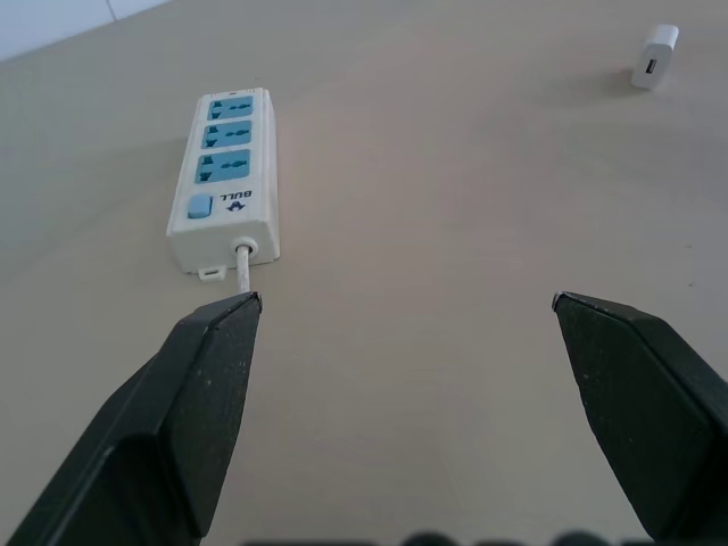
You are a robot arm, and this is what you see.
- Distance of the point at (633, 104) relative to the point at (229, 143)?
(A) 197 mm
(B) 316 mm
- (B) 316 mm
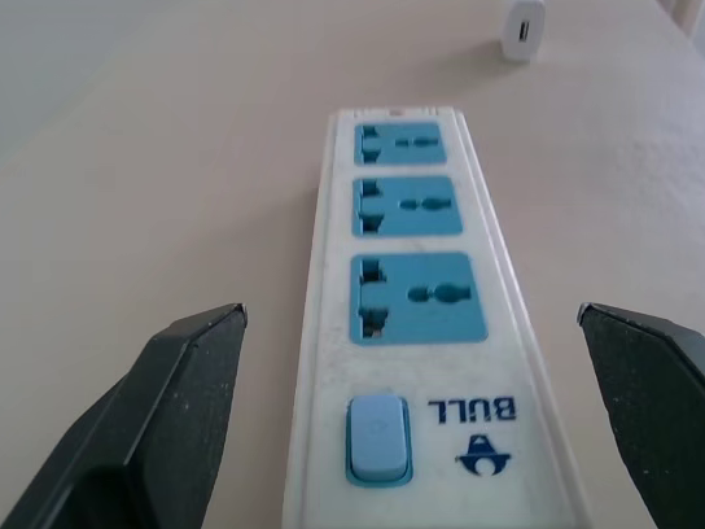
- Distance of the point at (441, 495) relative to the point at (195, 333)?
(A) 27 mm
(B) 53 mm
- (B) 53 mm
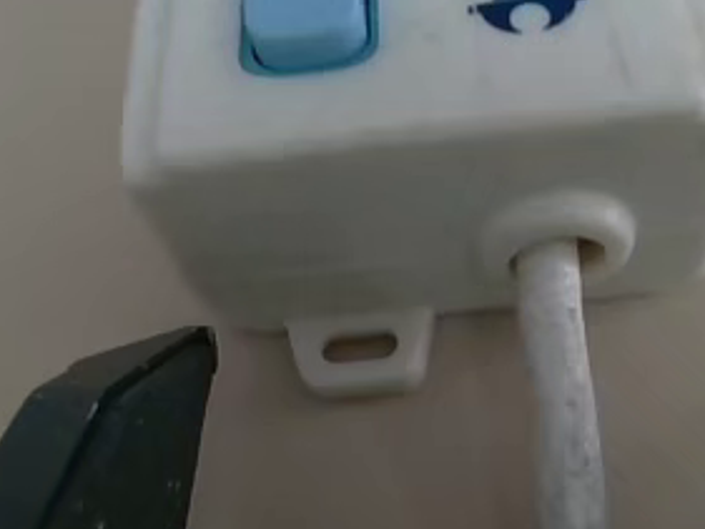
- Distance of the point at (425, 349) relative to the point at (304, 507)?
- 20 mm
